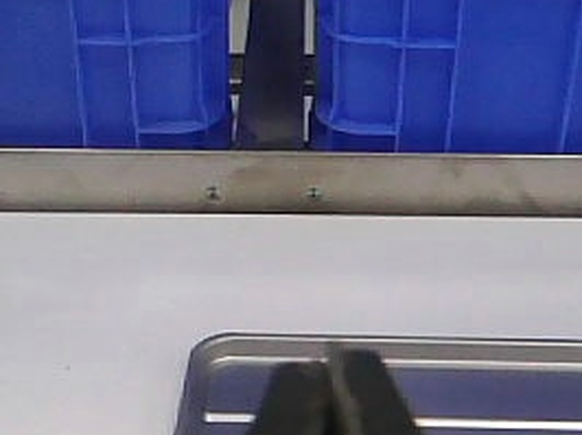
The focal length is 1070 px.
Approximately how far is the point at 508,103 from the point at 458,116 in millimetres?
28

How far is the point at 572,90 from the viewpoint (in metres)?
0.58

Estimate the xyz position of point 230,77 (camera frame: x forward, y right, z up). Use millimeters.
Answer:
(621, -35, 81)

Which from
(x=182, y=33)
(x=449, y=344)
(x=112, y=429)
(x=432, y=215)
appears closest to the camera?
(x=112, y=429)

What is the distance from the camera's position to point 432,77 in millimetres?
579

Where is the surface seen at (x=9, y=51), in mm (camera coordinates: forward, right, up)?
(573, -150, 89)

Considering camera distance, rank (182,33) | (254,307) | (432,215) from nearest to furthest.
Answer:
(254,307) → (182,33) → (432,215)

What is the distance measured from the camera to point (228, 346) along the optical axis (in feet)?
1.56

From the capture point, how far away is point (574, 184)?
1.985 ft

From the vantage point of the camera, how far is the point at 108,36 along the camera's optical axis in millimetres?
567

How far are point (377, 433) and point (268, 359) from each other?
1.259 ft

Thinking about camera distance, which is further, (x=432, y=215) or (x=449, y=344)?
(x=432, y=215)

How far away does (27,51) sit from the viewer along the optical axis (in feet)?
1.88

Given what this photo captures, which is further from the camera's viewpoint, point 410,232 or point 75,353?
point 410,232

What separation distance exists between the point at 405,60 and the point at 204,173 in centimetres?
13.0

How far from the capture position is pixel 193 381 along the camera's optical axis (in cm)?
45.6

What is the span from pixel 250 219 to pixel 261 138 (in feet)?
0.15

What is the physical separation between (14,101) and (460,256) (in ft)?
0.84

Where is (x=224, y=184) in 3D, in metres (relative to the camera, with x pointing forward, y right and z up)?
(0.608, -0.038, 0.019)

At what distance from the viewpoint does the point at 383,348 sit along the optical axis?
1.564 feet

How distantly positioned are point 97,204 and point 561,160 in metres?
0.26

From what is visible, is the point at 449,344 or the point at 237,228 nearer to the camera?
the point at 449,344

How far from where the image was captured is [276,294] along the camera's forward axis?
530 millimetres
